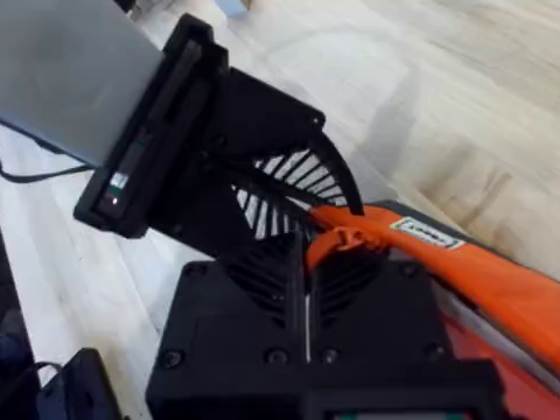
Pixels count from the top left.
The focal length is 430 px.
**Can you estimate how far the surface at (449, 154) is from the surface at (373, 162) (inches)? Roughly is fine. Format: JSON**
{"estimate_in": 2}

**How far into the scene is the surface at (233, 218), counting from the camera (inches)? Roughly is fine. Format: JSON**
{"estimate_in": 8}

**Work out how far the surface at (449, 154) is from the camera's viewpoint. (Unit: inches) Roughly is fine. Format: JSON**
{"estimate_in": 11}

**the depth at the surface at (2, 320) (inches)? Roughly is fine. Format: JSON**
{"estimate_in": 76}

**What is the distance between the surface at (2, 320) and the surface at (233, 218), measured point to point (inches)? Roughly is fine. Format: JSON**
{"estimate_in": 85}

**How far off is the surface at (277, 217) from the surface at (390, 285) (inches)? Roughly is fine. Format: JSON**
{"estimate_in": 4}

